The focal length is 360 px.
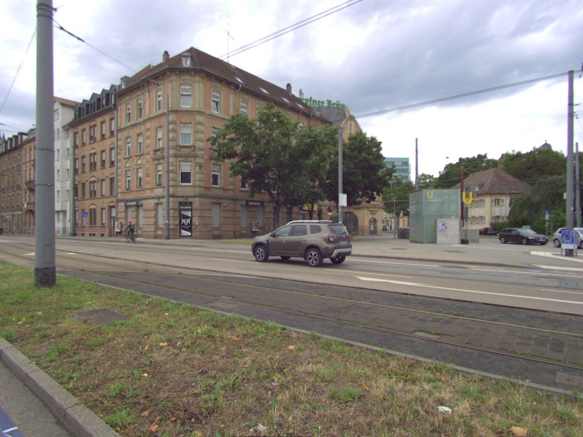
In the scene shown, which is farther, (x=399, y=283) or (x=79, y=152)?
(x=79, y=152)

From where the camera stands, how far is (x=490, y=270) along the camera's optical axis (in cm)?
1305

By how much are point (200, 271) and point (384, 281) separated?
5.67m

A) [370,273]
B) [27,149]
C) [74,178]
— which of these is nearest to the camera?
[370,273]

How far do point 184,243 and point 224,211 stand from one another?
6.89 m

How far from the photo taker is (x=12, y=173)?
62015 millimetres

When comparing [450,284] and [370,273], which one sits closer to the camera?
[450,284]

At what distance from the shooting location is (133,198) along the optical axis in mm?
36810

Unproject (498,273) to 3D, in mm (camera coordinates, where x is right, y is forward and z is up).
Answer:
(6602, 12104, -1713)

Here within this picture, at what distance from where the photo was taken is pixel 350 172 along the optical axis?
37281mm

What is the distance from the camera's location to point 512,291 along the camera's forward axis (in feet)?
27.7

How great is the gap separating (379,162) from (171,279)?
31.8 m

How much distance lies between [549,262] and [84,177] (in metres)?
46.7

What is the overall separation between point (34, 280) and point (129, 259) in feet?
23.4

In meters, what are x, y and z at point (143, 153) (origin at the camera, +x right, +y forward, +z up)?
(-14.97, 35.92, 6.37)

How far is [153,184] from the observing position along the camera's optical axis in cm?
3451

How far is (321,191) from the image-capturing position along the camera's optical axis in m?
40.3

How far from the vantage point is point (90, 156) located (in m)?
43.2

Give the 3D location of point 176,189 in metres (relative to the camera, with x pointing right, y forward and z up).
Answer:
(-10.58, 32.75, 2.58)

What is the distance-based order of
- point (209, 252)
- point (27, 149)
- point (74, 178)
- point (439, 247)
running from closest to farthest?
point (209, 252)
point (439, 247)
point (74, 178)
point (27, 149)

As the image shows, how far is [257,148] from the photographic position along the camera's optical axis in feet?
86.0

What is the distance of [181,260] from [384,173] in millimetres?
32276

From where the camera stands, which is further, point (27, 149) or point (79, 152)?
point (27, 149)
